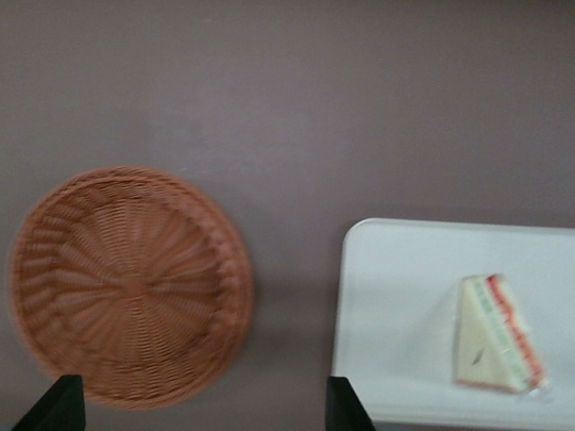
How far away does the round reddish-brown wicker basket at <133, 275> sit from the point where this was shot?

0.524 meters.

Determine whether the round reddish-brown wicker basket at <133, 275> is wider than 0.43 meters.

No.

